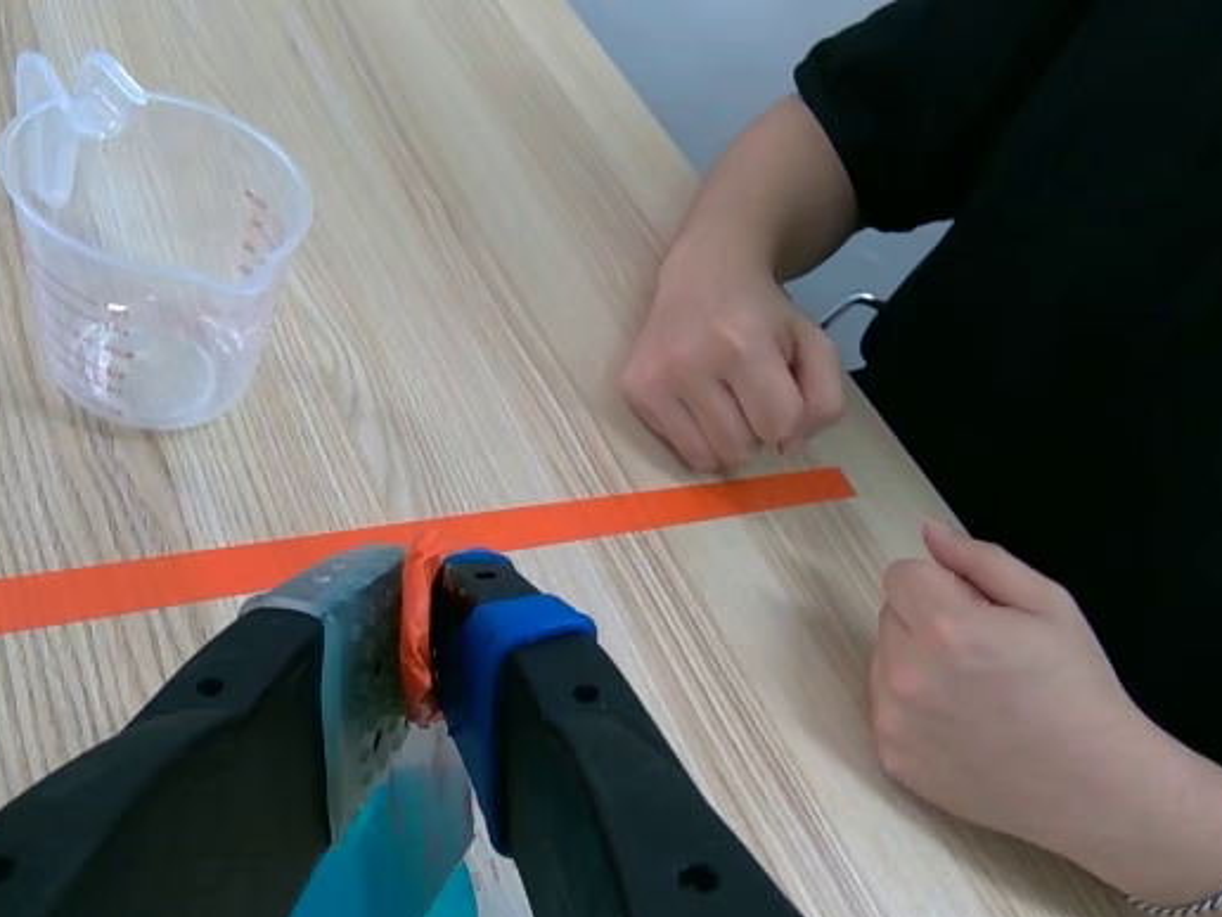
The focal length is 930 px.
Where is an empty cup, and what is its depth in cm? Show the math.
Location: (157, 238)
Endpoints: (68, 398), (181, 97)
Size in pixels = sqrt((181 - 68)^2 + (398 - 97)^2) = 322 px
Actual size ≈ 11.1 cm
Distance = focal length * actual size / size in pixels = 930 * 11.1 / 322 = 32.1 cm
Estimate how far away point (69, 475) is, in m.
0.319
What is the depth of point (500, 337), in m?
0.448
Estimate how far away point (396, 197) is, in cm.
48.3
